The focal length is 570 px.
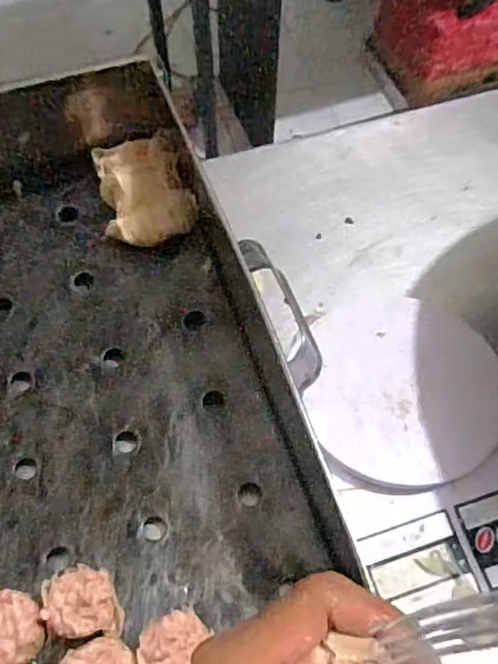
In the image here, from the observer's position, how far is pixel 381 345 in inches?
15.17

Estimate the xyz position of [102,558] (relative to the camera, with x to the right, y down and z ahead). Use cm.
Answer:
(-9.1, 14.0, 32.8)

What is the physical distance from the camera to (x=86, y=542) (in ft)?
1.09

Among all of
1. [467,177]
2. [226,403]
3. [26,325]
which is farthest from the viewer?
[467,177]

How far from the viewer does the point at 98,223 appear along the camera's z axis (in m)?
0.47

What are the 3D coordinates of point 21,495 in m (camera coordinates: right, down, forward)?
(-0.149, 0.107, 0.353)

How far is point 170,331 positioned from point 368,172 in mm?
229

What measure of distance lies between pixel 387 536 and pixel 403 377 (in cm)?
10.3

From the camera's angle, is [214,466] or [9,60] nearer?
[214,466]

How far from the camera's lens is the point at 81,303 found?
433 mm

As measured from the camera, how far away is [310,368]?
34.4 centimetres

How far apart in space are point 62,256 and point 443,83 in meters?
1.54

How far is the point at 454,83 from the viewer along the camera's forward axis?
5.603 feet

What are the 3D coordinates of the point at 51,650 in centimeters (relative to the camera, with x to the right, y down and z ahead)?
(-11.4, 18.2, 29.2)

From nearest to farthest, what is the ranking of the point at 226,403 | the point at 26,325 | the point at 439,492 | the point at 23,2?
the point at 439,492 → the point at 226,403 → the point at 26,325 → the point at 23,2

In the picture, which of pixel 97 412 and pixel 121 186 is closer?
pixel 97 412

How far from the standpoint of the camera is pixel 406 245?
1.572 ft

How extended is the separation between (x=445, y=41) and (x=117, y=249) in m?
1.52

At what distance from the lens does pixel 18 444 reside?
372 mm

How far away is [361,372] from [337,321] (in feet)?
0.14

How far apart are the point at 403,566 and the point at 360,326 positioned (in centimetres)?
16.0

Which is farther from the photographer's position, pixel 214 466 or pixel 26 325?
pixel 26 325

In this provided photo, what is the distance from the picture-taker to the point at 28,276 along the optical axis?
44.4 centimetres
